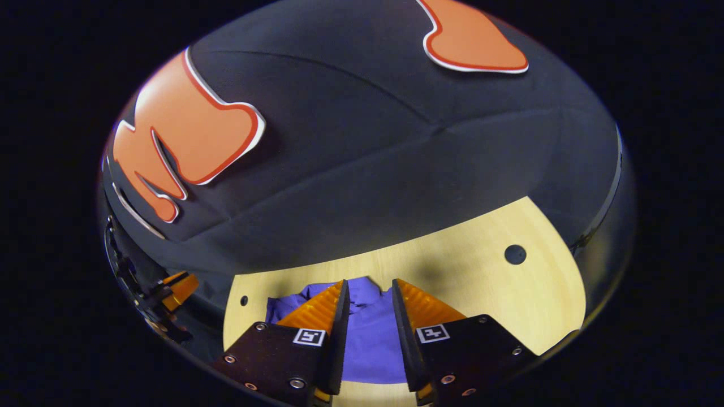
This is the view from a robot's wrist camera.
depth diff the spot at pixel (429, 165) - the spot at pixel (429, 323) (cm): 14
camera distance difference the spot at pixel (485, 204) vs the spot at pixel (399, 132) (cm): 17
the spot at pixel (411, 137) observed depth (cm): 17
